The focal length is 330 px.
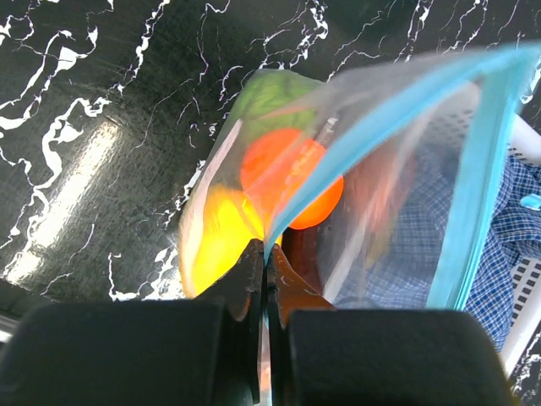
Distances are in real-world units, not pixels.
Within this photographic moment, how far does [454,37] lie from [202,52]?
0.302m

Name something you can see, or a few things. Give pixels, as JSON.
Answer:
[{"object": "teal-blue zip strip", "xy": [473, 169]}]

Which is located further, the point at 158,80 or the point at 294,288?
the point at 158,80

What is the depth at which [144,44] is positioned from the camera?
0.292 m

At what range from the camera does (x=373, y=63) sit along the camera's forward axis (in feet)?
1.196

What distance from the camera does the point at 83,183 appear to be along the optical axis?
29.6 centimetres

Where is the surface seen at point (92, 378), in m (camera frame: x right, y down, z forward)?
(-0.019, 0.018, 0.034)

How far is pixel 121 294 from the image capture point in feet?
1.064

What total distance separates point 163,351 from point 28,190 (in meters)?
0.320

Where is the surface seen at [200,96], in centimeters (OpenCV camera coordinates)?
(-6.8, -10.4, 31.4)

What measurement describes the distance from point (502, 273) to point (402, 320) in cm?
29.9

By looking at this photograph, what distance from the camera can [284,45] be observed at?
0.330 m

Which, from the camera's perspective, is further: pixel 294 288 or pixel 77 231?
pixel 77 231

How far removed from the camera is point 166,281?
335 mm

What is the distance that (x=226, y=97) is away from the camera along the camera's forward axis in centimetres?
32.1

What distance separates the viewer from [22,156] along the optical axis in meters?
0.279

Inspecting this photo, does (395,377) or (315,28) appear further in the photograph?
(315,28)

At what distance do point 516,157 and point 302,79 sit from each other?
0.232 meters
